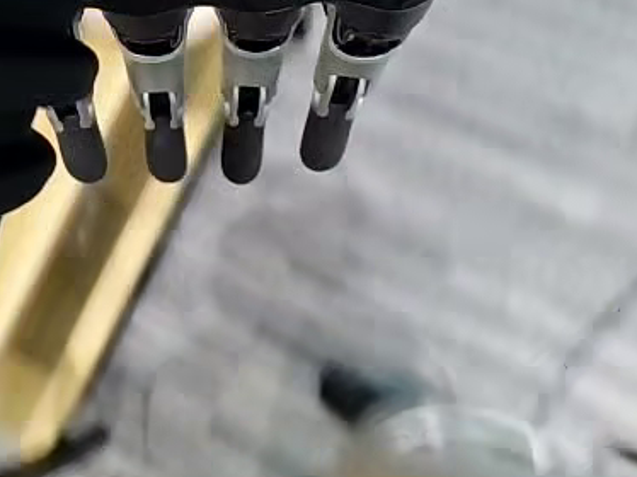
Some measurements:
Work out which of the spot at (353, 22) and the spot at (4, 198) is closer to the camera. Reply in plain English.
Looking at the spot at (353, 22) and the spot at (4, 198), the camera sits closer to the spot at (4, 198).

Is the spot at (283, 0) or is the spot at (22, 196) the farther one from the camera? Reply in plain English.
Of the spot at (283, 0) and the spot at (22, 196), the one sitting further away is the spot at (283, 0).

Give an estimate of the distance between the spot at (36, 186) and the spot at (283, 0). I need it in inches. Reply in plain English.
From the spot at (36, 186) to the spot at (283, 0) it is 2 inches.

Please report the distance between the lens and the spot at (50, 74). I need it in inches. Reply in plain English.
The z-distance from the camera to the spot at (50, 74) is 2 inches.

